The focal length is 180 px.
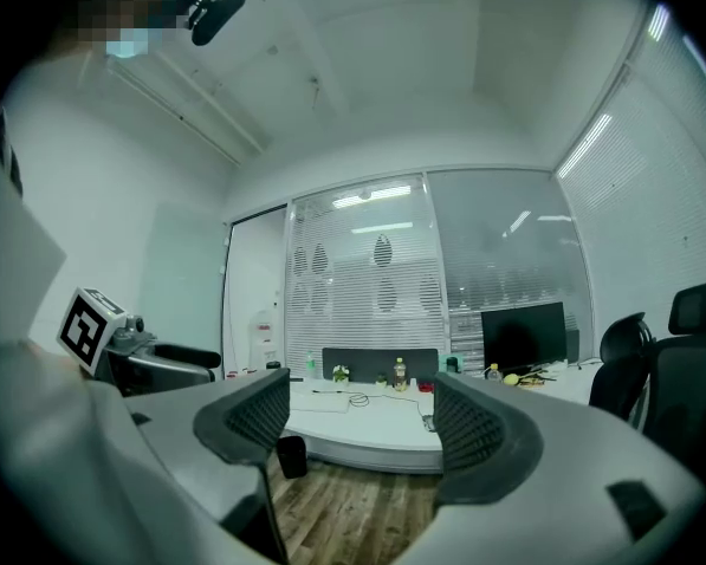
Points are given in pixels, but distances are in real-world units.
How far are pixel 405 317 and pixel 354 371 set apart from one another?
1.667ft

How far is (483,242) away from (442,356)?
0.82 metres

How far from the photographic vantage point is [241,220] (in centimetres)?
185.4

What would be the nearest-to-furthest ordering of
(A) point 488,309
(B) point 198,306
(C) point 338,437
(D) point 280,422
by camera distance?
(D) point 280,422 → (C) point 338,437 → (A) point 488,309 → (B) point 198,306

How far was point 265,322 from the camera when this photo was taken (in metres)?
1.77

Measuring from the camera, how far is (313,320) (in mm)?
1375

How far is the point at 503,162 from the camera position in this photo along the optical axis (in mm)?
1058

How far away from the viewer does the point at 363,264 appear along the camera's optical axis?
1.33 m

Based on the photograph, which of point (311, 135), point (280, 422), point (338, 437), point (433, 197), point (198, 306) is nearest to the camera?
point (280, 422)

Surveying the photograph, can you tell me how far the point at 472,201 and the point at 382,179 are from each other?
74.5cm

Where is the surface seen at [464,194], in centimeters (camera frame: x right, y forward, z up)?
(84.7, 114.8, 68.1)

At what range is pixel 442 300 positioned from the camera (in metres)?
1.08

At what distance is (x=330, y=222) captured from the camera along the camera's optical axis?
4.857 feet

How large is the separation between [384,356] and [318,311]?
1.988 feet

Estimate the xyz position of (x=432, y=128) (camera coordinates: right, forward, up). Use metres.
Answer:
(0.745, 1.309, 1.493)

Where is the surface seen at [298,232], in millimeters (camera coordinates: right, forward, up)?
(-498, 1569, 457)

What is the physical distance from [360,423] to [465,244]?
4.082ft

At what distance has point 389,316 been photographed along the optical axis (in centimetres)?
120.6

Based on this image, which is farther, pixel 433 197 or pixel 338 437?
pixel 433 197

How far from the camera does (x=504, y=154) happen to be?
3.480 feet

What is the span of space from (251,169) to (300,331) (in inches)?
86.11

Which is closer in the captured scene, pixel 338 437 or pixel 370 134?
pixel 338 437

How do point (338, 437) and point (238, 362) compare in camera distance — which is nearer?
point (338, 437)
